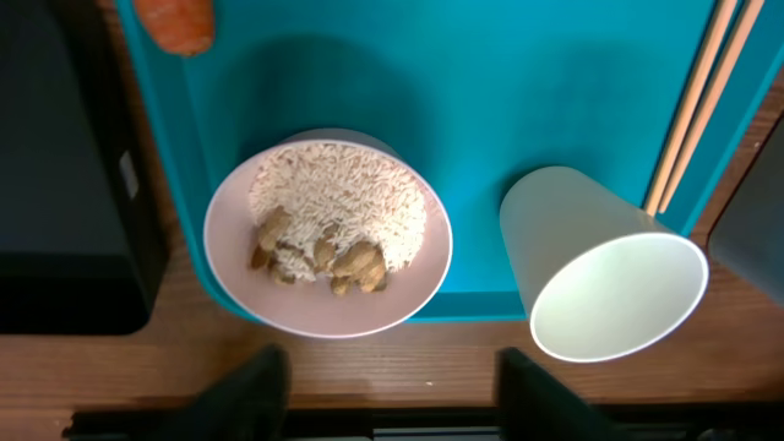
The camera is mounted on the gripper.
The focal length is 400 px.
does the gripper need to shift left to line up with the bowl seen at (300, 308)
Yes.
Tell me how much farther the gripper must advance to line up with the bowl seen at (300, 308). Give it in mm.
113 mm.
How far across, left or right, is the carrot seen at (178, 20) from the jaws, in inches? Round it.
Left 3 in.
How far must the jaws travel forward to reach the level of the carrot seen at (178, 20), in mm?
101 mm.
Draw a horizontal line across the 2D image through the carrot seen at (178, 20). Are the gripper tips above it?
No.
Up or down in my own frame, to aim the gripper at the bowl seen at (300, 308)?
Down.
